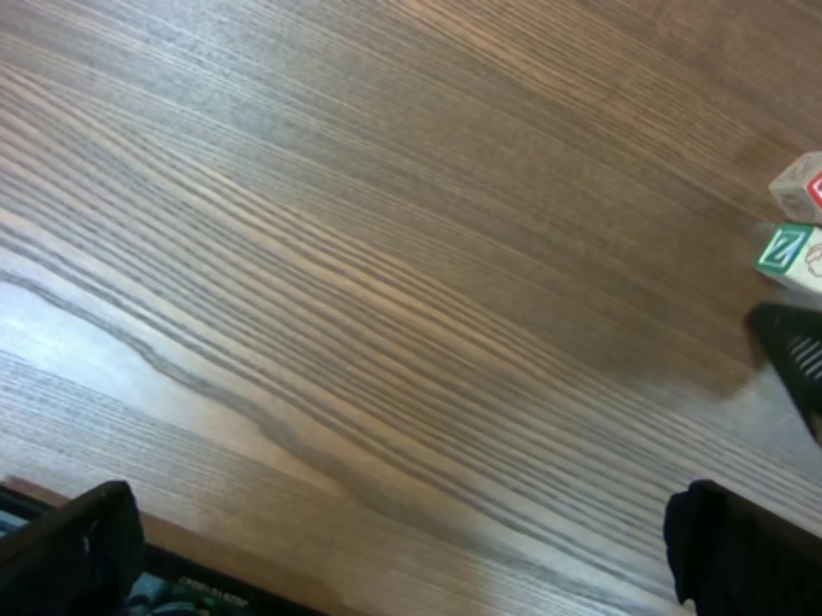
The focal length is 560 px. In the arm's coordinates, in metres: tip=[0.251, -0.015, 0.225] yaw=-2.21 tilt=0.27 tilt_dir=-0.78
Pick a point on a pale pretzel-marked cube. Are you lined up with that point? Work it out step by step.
Pale pretzel-marked cube: pixel (805, 258)
Spot straight below the gripper: (395, 294)
Error right in the image ≈ 0.225 m
Error up in the image ≈ 0.025 m
Image right, in the arm's axes = (cos(yaw), sin(yaw)) = (cos(-2.21), sin(-2.21)) = (-0.597, -0.803)
Image up, in the arm's axes = (-sin(yaw), cos(yaw)) = (0.803, -0.597)
Move = error right × image right + error up × image up = 0.225 × (-0.597, -0.803) + 0.025 × (0.803, -0.597) = (-0.114, -0.196) m
New position = tip + move = (0.251, -0.015) + (-0.114, -0.196) = (0.137, -0.211) m
Distance to move = √((-0.114)² + (-0.196)²) = 0.227 m
Lined up (within 0.02 m)? 0.227 ≥ 0.02, so no
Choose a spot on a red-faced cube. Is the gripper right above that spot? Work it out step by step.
Red-faced cube: pixel (821, 189)
Spot straight below the gripper: (395, 294)
Error right in the image ≈ 0.226 m
Error up in the image ≈ 0.062 m
Image right, in the arm's axes = (cos(yaw), sin(yaw)) = (cos(-2.21), sin(-2.21)) = (-0.597, -0.803)
Image up, in the arm's axes = (-sin(yaw), cos(yaw)) = (0.803, -0.597)
Move = error right × image right + error up × image up = 0.226 × (-0.597, -0.803) + 0.062 × (0.803, -0.597) = (-0.085, -0.218) m
New position = tip + move = (0.251, -0.015) + (-0.085, -0.218) = (0.166, -0.233) m
Distance to move = √((-0.085)² + (-0.218)²) = 0.234 m
Lined up (within 0.02 m)? 0.234 ≥ 0.02, so no
